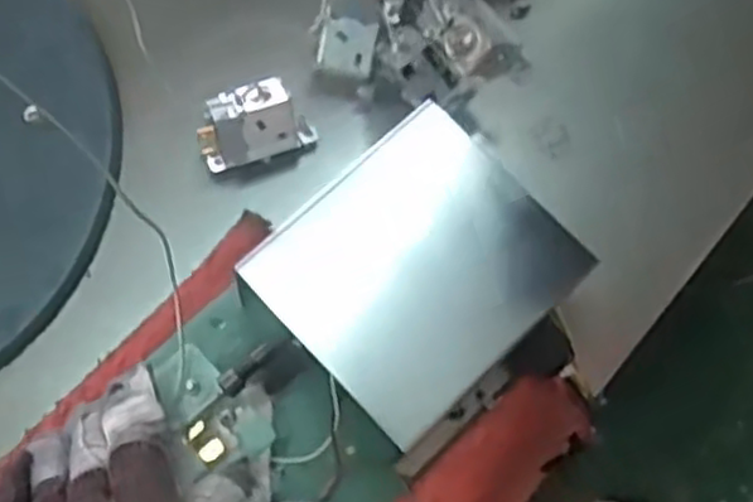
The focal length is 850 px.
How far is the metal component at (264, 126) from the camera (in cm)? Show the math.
Opposite edges: (203, 160), (313, 126)
Real span ~ 6.4 cm
Span in the image = sqrt((313 - 203)**2 + (160 - 126)**2) = 115 px
Depth = focal length * real span / span in the image = 850 * 6.4 / 115 = 47.3 cm
